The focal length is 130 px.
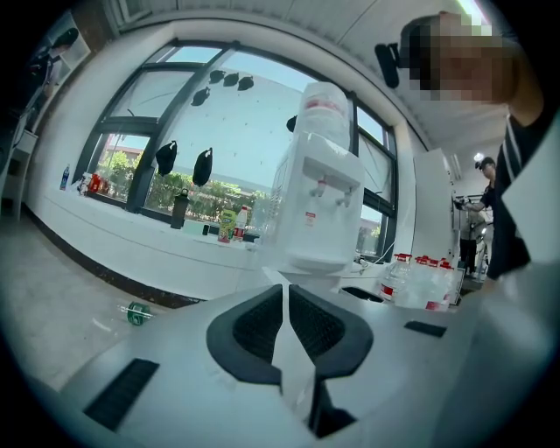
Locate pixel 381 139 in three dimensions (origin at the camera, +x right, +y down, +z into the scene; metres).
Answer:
(1.505, -1.256, 1.538)

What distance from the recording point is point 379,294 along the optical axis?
0.851 metres

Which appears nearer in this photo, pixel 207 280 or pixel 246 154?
pixel 207 280

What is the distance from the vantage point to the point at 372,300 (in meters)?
0.669

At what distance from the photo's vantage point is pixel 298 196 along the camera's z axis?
0.397 m

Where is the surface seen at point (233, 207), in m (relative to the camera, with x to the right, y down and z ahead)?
(-0.350, -0.100, 0.909)

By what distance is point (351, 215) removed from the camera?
1.480 ft

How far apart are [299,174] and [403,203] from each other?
1.808 meters

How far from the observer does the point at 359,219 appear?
17.59 inches

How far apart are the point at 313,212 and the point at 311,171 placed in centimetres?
12.8

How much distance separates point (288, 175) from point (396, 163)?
6.928 ft

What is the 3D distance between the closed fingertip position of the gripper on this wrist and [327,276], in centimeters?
35.2

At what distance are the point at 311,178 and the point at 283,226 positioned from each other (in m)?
0.185

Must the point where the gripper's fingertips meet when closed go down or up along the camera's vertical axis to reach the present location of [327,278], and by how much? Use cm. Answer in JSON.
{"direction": "down", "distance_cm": 14.3}

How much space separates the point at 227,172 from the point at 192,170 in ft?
0.829

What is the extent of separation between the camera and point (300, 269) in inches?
14.21

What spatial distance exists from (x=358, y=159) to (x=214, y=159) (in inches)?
36.18

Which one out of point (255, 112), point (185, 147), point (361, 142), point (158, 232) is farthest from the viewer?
point (361, 142)

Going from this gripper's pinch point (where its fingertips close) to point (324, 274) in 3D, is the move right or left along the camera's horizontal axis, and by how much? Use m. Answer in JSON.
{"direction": "right", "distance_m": 0.125}

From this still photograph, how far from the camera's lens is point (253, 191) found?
95.5cm

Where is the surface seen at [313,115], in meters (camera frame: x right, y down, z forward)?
(0.133, -0.449, 0.464)

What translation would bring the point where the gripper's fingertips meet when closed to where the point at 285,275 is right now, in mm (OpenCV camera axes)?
(2, 98, 248)

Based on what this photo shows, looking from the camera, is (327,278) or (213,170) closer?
(327,278)

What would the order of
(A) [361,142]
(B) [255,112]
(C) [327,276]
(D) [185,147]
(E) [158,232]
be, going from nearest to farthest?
(C) [327,276] → (E) [158,232] → (D) [185,147] → (B) [255,112] → (A) [361,142]

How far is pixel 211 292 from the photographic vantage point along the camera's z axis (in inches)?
21.23

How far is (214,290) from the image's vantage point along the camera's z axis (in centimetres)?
54.5

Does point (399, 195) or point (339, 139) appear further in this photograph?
point (399, 195)
